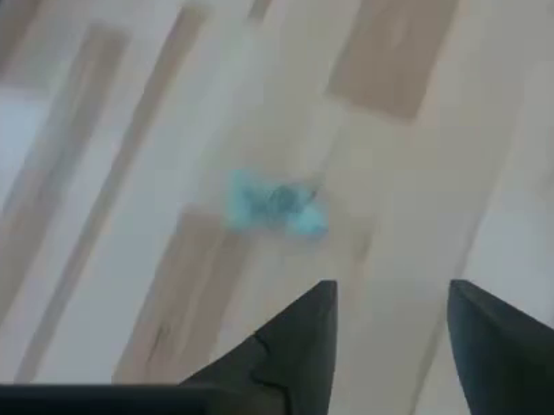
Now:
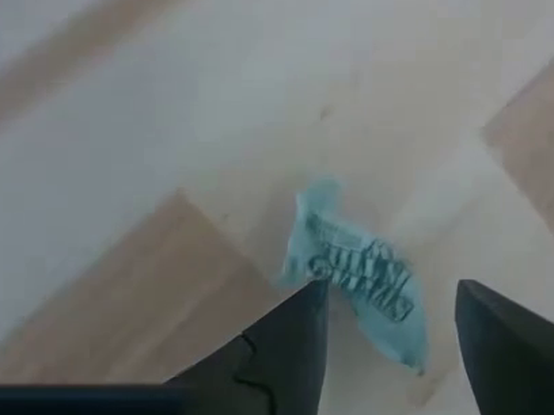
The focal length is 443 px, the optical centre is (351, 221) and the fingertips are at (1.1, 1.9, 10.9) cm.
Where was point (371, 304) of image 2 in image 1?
[288, 211]
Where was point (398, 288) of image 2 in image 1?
[297, 198]
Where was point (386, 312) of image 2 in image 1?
[295, 210]
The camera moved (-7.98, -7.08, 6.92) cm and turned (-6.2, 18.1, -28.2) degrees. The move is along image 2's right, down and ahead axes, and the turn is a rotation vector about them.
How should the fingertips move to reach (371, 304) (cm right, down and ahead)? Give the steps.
Same point in image 1: (288, 211)
Lens distortion: small
Corrected for the turn = (288, 211) rotated by (6.2, -18.1, 28.2) degrees = (164, 93)
Disparity in y = 93 - 304 = -211 px
Pixels from centre = 93 - 221 = -128 px
Depth = (focal length × move down - pixels from centre × move ahead) / disparity = (443 × (-7.08) - (-128) × 6.92) / (-211) = (-3136.44 - (-885.76)) / (-211) = -2250.68 / (-211) = 10.7 cm
Right of the camera = (x - centre x) × depth / focal length = (371 - 351) × 10.7 / 443 = 0.5 cm
Down from the camera = (y - centre y) × depth / focal length = (304 - 221) × 10.7 / 443 = 2.0 cm
Offset = (right, down, depth) - fingertips = (0.5, 2.0, 10.7) - (1.1, 1.9, 10.9) = (-0.6, 0.1, -0.2) cm
Would closing now pinch that exact spot? yes
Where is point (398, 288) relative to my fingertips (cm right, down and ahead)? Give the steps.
Same point in image 1: (297, 198)
Lens distortion: small
Corrected for the turn = (297, 198) rotated by (6.2, -18.1, 28.2) degrees = (180, 85)
Disparity in x = 180 - 398 = -218 px
Pixels from centre = 180 - 351 = -171 px
Depth = (focal length × move right - pixels from centre × move ahead) / disparity = (443 × (-7.98) - (-171) × 6.92) / (-218) = (-3535.14 - (-1183.32)) / (-218) = -2351.82 / (-218) = 10.8 cm
Right of the camera = (x - centre x) × depth / focal length = (398 - 351) × 10.8 / 443 = 1.1 cm
Down from the camera = (y - centre y) × depth / focal length = (288 - 221) × 10.8 / 443 = 1.6 cm
Offset = (right, down, depth) - fingertips = (1.1, 1.6, 10.8) - (1.1, 1.9, 10.9) = (0.0, -0.3, -0.1) cm
Would closing now pinch that exact spot? yes
